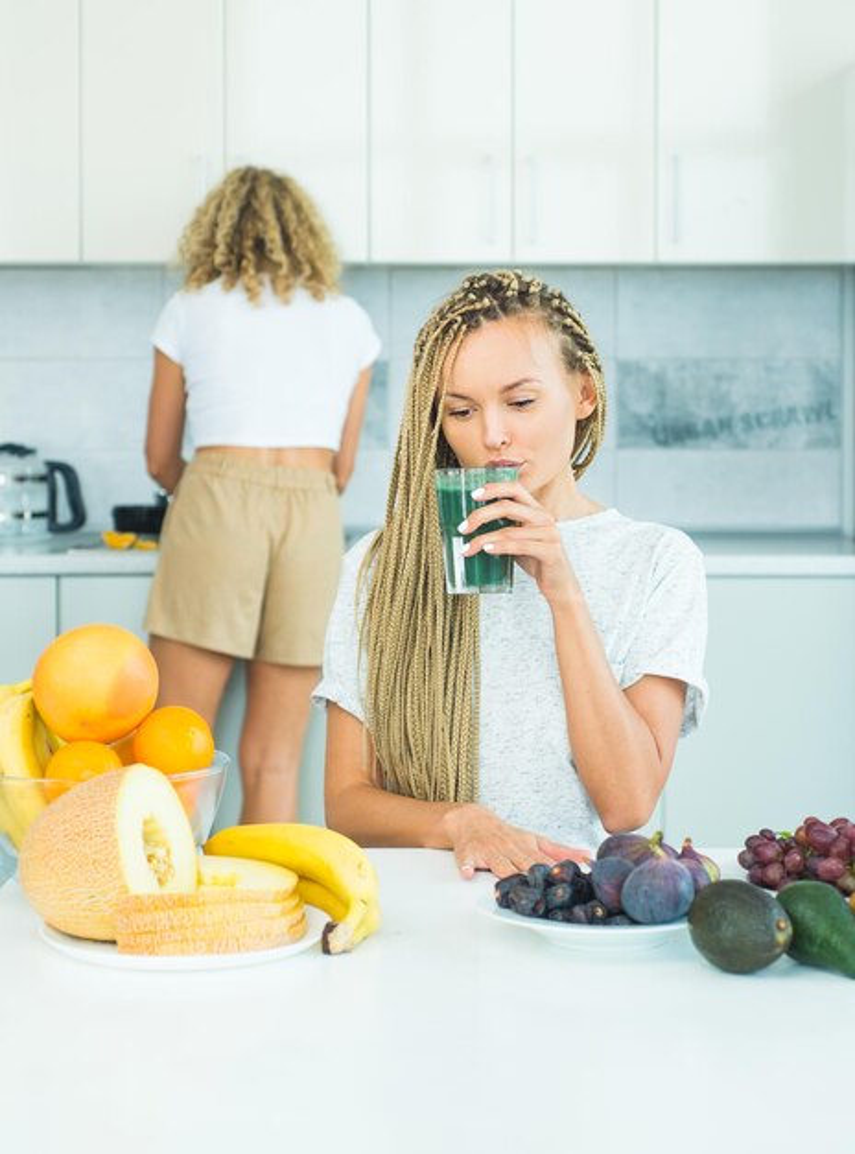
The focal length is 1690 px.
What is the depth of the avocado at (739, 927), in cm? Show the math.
Opposite edges: (688, 928), (792, 928)
True size ≈ 6.8 cm
Apparent size = 792 - 688 = 104 px
Depth = focal length × true size / apparent size = 1690 × 6.8 / 104 = 110.5 cm
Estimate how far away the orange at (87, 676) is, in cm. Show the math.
Opposite edges: (31, 683), (159, 683)
True size ≈ 10.1 cm
Apparent size = 159 - 31 = 128 px
Depth = focal length × true size / apparent size = 1690 × 10.1 / 128 = 133.4 cm
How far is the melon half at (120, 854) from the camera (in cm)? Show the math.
Opposite edges: (30, 904), (183, 804)
True size ≈ 12.6 cm
Apparent size = √((183 - 30)² + (904 - 804)²) = 183 px
Depth = focal length × true size / apparent size = 1690 × 12.6 / 183 = 116.4 cm
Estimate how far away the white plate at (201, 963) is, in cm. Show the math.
Opposite edges: (43, 939), (327, 921)
True size ≈ 19.3 cm
Apparent size = √((327 - 43)² + (939 - 921)²) = 285 px
Depth = focal length × true size / apparent size = 1690 × 19.3 / 285 = 114.4 cm
